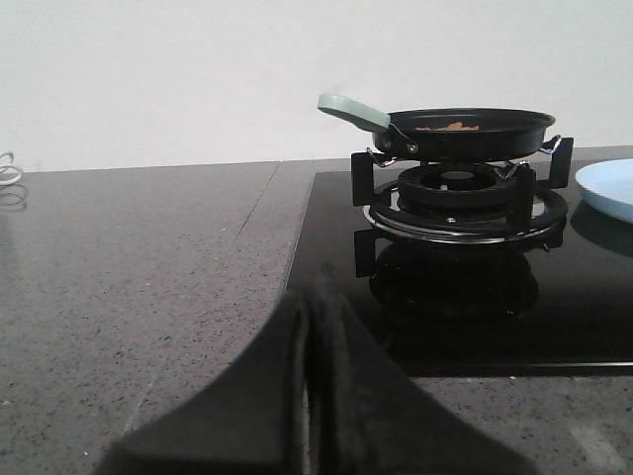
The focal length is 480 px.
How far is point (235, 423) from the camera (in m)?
0.06
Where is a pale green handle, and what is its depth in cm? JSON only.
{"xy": [343, 108], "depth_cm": 34.7}
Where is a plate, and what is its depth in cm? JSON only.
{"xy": [605, 182], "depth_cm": 49.1}
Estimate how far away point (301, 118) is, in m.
0.73
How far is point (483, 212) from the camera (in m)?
0.42
